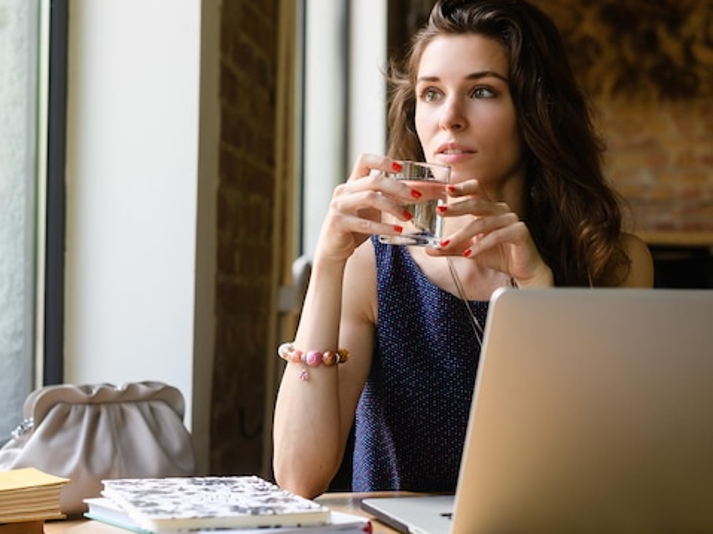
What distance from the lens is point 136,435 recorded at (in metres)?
1.77

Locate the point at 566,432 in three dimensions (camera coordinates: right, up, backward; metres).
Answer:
(0.18, -0.14, -1.07)

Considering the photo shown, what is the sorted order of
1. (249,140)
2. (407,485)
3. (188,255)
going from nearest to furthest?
(407,485) → (188,255) → (249,140)

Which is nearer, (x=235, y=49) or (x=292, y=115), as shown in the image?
(x=235, y=49)

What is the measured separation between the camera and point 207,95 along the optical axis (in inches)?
87.2

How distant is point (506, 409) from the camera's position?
103 centimetres

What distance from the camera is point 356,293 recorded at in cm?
191

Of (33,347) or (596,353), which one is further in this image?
(33,347)

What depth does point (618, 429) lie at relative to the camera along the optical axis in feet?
3.55

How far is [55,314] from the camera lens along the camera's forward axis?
218 centimetres

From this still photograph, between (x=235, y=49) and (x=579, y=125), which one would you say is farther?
(x=235, y=49)

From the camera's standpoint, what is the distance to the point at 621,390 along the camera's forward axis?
1062 millimetres

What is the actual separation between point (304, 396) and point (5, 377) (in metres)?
0.66

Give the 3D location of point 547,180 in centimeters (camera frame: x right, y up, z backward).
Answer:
(31, 14, -196)

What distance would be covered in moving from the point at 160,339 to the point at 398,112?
59 centimetres

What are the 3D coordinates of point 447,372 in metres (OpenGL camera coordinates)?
(0.14, -0.16, -1.85)

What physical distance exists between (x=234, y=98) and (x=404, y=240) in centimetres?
105

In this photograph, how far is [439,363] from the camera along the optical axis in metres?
1.85

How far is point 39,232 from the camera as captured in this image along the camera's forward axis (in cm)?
217

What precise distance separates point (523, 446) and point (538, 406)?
1.6 inches

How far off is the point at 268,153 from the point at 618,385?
185 centimetres

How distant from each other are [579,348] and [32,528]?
1.74 feet

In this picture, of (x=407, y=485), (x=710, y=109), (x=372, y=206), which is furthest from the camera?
(x=710, y=109)
